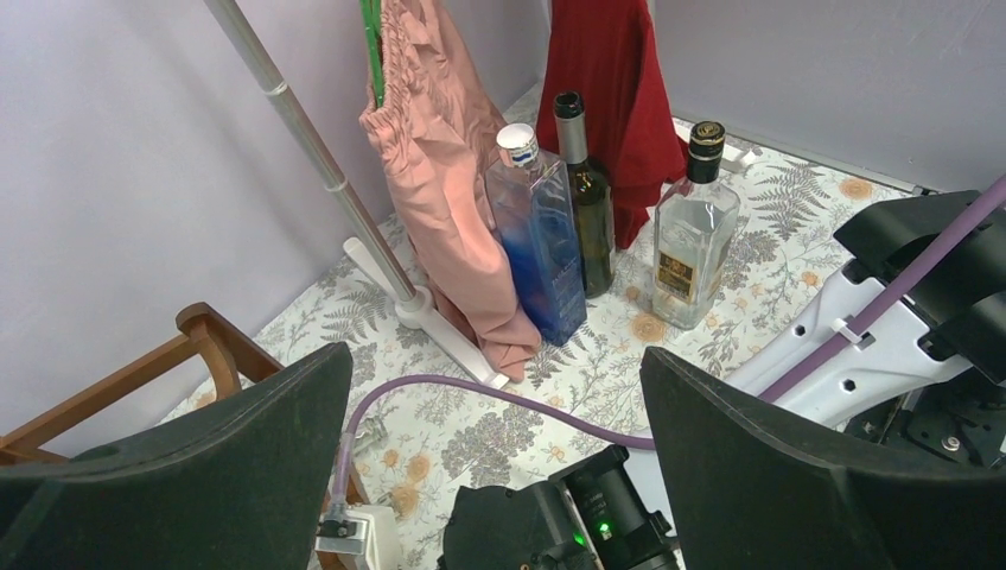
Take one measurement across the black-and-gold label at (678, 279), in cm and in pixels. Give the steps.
Actual size ≈ 4.4 cm
Endpoints: (657, 268), (693, 287)
Size in pixels = sqrt((693 - 657)^2 + (287 - 268)^2) = 41 px
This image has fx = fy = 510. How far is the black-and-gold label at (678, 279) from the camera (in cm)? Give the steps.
Distance from the camera = focal length * actual size / size in pixels = 510 * 4.4 / 41 = 54.7 cm
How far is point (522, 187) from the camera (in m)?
0.452
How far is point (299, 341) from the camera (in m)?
0.756
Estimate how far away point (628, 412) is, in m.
0.599
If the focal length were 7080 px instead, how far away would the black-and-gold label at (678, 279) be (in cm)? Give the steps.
Distance from the camera = focal length * actual size / size in pixels = 7080 * 4.4 / 41 = 759.8 cm
